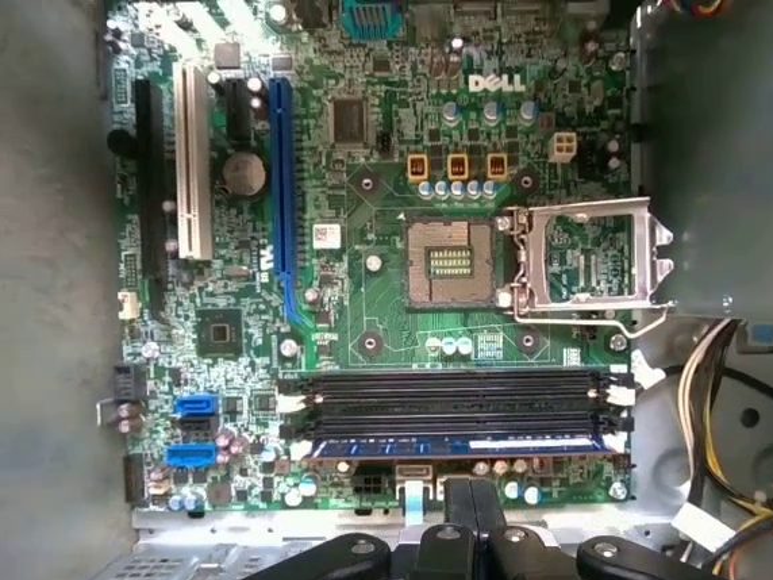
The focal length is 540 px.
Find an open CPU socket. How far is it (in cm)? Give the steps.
Pixel: (447, 264)
Endpoints: (450, 221), (450, 307)
Size in pixels = 307 - 221 = 86 px
True size ~ 4.0 cm
Depth = focal length * true size / size in pixels = 540 * 4.0 / 86 = 25.1 cm
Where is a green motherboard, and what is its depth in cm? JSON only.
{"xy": [338, 177], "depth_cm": 24.9}
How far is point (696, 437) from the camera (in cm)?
25.6
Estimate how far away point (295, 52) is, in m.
0.246
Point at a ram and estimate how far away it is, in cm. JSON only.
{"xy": [445, 444], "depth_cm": 23.9}
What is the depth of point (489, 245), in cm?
25.0
